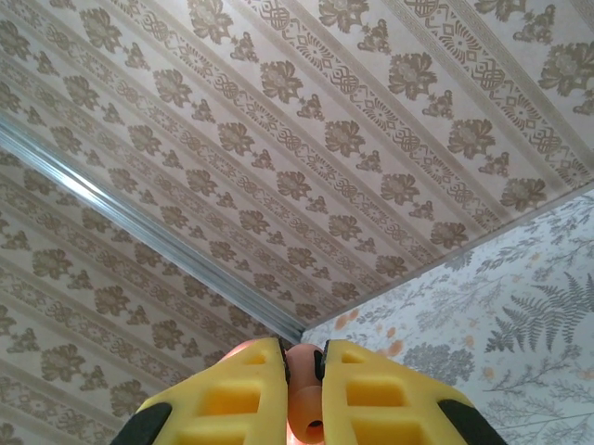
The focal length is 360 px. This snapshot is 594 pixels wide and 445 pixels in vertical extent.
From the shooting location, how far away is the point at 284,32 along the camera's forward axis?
0.518m

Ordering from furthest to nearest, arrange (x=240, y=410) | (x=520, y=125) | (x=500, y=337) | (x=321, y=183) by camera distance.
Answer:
(x=321, y=183) → (x=520, y=125) → (x=500, y=337) → (x=240, y=410)

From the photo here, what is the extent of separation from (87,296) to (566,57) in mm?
884

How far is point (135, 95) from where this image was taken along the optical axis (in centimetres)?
65.0

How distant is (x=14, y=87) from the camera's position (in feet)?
2.319

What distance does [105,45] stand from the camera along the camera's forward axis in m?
0.602

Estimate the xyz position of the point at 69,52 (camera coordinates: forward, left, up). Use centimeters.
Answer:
(62.7, 40.3, 29.7)

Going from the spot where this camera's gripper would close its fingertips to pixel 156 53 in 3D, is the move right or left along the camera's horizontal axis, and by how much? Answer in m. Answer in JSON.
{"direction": "left", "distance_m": 0.236}

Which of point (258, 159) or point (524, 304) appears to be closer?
point (524, 304)

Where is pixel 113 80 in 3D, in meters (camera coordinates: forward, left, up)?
(0.640, 0.332, 0.254)

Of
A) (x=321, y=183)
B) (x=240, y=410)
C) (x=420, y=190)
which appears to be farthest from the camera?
(x=321, y=183)

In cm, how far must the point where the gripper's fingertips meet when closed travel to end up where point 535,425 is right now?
42.5

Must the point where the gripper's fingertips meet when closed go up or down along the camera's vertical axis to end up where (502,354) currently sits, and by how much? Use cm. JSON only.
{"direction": "down", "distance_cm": 13.5}

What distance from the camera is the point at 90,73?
0.644m

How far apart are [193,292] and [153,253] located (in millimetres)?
132

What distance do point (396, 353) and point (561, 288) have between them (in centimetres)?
26.9

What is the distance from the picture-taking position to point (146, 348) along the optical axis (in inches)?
29.18

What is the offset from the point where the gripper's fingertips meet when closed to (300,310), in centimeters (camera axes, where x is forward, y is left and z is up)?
(85.3, 0.0, -19.4)

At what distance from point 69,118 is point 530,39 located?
802 millimetres

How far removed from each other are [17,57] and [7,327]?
0.487 m

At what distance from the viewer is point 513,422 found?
40.1 cm

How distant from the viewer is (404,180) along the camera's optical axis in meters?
0.625

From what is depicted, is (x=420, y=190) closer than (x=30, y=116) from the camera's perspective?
Yes

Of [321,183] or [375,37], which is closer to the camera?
[375,37]

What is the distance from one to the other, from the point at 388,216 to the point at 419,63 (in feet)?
0.910

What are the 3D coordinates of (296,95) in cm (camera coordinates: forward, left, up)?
(57.6, 0.5, 20.1)

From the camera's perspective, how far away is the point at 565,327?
0.422m
